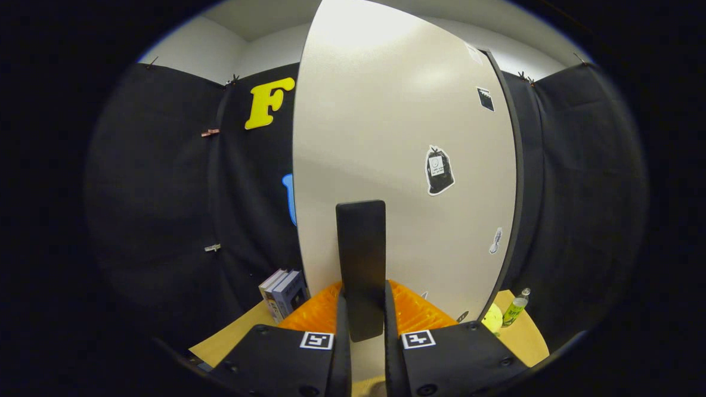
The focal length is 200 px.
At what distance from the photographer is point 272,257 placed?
2.716ft

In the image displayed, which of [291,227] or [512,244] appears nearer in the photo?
[512,244]

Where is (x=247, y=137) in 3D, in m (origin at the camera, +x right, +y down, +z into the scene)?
(-0.507, -0.330, 0.790)

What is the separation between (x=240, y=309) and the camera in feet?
2.781

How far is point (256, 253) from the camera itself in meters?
0.831

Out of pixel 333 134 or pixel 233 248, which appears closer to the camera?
pixel 333 134

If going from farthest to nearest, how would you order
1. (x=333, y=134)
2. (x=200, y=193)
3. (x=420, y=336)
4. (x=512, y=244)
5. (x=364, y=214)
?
(x=200, y=193) → (x=512, y=244) → (x=333, y=134) → (x=364, y=214) → (x=420, y=336)

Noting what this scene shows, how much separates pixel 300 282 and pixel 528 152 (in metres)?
1.278

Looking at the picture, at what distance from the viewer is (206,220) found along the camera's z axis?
0.773 metres

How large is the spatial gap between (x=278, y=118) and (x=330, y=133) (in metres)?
0.776

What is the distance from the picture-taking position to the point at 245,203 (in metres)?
0.809

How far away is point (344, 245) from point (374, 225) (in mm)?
24

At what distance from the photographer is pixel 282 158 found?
0.785 meters

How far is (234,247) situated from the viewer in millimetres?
834

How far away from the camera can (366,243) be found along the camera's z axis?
12.2cm

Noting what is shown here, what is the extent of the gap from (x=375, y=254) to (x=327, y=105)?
0.142 meters

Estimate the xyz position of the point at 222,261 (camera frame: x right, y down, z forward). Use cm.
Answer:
(-71.2, 37.9, 82.7)
